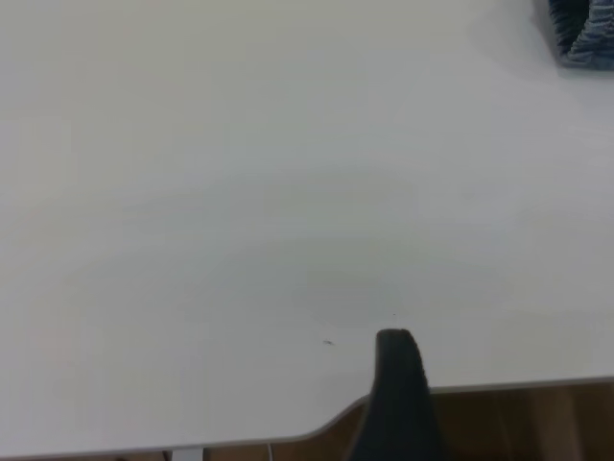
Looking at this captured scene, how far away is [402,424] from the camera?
90 millimetres

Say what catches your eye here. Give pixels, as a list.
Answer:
- brown floor (518, 424)
- pants (580, 35)

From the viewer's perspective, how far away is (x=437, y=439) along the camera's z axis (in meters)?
0.087

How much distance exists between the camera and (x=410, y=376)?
0.104m

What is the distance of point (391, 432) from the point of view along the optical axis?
0.088 meters
